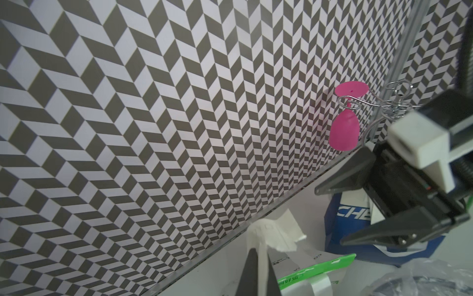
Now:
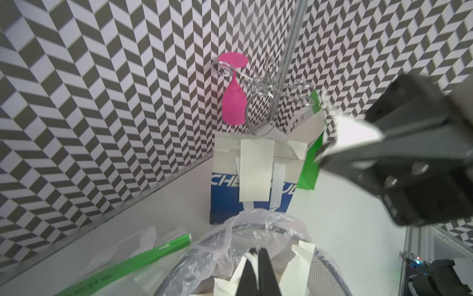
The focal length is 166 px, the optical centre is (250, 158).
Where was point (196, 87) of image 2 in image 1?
[308, 119]
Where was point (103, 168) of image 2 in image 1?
[238, 194]
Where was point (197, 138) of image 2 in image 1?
[301, 164]
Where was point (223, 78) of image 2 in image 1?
[330, 106]
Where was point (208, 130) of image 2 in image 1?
[310, 155]
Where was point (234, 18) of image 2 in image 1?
[347, 49]
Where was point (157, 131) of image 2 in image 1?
[274, 161]
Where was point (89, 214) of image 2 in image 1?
[224, 229]
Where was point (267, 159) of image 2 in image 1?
hidden
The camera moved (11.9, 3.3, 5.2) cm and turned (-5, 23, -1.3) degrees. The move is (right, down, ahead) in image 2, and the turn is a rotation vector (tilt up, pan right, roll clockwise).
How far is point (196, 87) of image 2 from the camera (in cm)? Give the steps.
Match in image 1: (308, 119)
Lens distortion: small
Corrected for the turn = (308, 119) rotated by (5, -23, 1.3) degrees = (241, 106)
Parallax in x = 241 - 196 = 45 px
Pixels from centre = 241 - 250 = -9 px
Depth = (focal length * move right - pixels from centre * move ahead) / parallax = (166 * 11.9 - (-9) * 5.2) / 45 = (1975.4 - (-46.8)) / 45 = 2022.2 / 45 = 44.9 cm
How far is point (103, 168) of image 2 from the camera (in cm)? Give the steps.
Match in image 1: (238, 194)
Lens distortion: small
Corrected for the turn = (238, 194) rotated by (5, -23, 1.3) degrees = (165, 181)
Parallax in x = 165 - 103 = 62 px
Pixels from centre = 165 - 250 = -85 px
Depth = (focal length * move right - pixels from centre * move ahead) / parallax = (166 * 11.9 - (-85) * 5.2) / 62 = (1975.4 - (-442)) / 62 = 2417.4 / 62 = 39.0 cm
